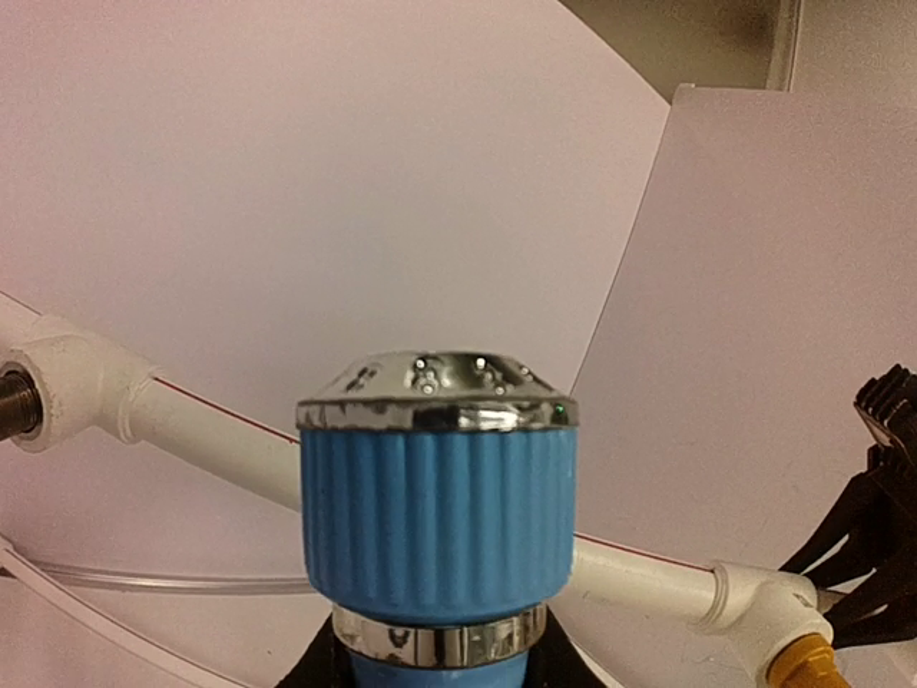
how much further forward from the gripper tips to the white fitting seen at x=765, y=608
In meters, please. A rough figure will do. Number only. 0.02
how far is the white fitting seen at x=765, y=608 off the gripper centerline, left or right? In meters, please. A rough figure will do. 0.13 right
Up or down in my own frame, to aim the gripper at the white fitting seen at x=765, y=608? down
